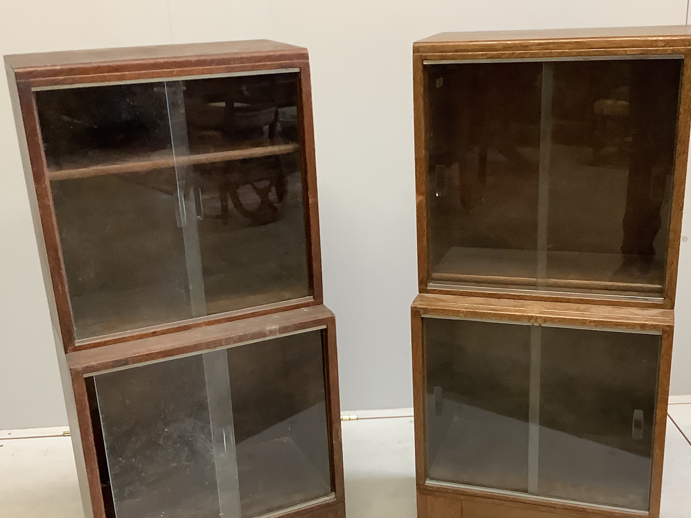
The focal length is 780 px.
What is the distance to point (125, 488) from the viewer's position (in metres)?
1.82

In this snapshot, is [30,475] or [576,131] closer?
[576,131]

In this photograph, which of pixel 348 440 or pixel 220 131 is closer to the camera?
pixel 220 131

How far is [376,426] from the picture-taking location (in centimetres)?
267

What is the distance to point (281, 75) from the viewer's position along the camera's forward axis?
178cm

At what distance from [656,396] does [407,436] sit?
102cm

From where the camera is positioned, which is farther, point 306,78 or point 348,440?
point 348,440

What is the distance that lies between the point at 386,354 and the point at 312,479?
0.78 m

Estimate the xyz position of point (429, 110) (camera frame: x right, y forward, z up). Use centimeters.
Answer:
(20, 183, 35)

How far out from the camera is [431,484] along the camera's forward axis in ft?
6.43

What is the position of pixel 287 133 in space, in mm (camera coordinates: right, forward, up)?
(-134, 1820, 291)

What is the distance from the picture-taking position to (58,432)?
2.72 meters

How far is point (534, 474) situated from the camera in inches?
75.6

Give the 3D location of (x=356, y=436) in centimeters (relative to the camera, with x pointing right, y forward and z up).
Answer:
(4, 262, -60)

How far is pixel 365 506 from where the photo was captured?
7.28ft

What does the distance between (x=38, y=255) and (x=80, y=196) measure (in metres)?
0.88

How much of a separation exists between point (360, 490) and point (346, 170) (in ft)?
3.29

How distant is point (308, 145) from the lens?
1.80 meters

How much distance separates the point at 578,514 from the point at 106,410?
1.15m

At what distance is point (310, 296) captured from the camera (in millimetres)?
1914

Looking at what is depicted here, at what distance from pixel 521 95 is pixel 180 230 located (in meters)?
0.86
